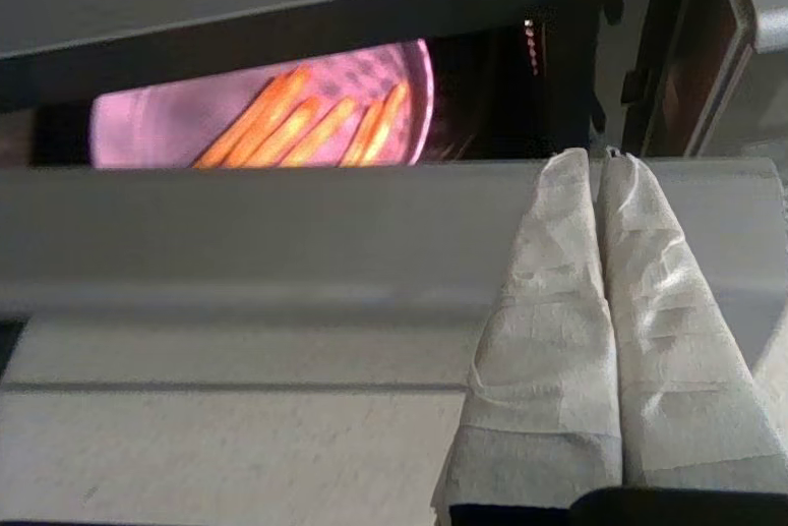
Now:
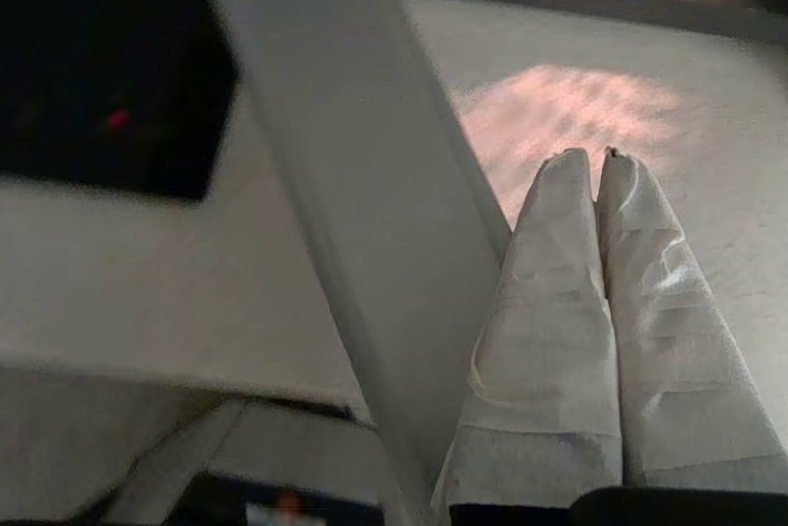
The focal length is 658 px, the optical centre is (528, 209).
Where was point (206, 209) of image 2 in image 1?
out of view
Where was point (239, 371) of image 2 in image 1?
out of view
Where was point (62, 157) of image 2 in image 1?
out of view
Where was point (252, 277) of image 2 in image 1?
out of view
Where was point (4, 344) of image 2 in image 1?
out of view
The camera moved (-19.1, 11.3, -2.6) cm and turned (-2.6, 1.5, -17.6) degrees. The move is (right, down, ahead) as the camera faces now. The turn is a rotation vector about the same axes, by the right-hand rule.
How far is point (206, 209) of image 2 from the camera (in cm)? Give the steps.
Match in image 1: out of view, so can't triangulate
Depth ~ 39.7 cm
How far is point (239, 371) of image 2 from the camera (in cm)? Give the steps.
Match in image 1: out of view, so can't triangulate
Depth ~ 36.9 cm
